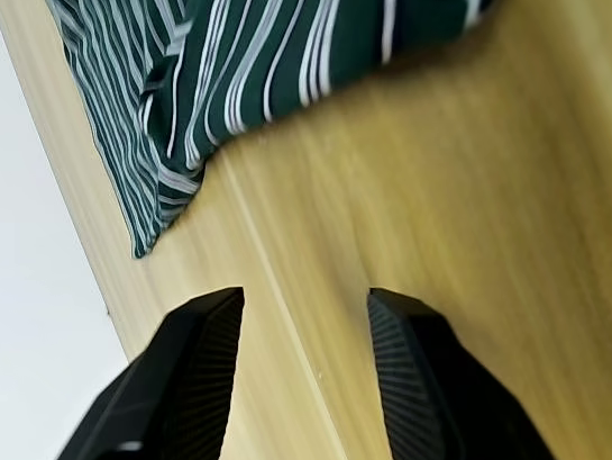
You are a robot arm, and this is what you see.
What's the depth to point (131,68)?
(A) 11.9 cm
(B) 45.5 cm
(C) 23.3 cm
C
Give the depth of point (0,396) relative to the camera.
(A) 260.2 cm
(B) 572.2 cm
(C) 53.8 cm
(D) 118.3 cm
C
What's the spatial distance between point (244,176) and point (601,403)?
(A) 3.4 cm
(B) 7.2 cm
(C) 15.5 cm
C
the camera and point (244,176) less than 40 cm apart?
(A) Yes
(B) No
A
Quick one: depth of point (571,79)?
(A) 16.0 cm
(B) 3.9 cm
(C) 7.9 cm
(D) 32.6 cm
C
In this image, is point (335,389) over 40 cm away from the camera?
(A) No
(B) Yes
A
